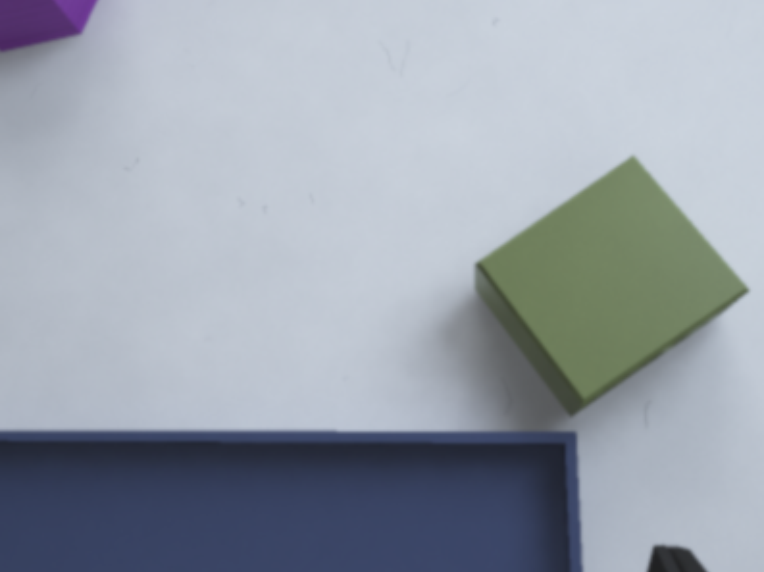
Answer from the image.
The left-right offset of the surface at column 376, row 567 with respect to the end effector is 11 mm to the right.
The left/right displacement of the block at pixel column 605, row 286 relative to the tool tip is 55 mm to the right.
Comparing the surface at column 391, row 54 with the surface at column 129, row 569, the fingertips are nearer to the surface at column 129, row 569.
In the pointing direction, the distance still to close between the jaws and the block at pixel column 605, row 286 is 56 mm.
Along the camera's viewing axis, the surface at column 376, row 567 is 171 mm out.
